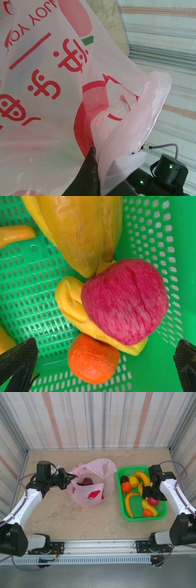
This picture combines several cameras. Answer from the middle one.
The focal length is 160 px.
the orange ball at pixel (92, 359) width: 0.05 m.
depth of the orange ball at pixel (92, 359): 0.16 m.
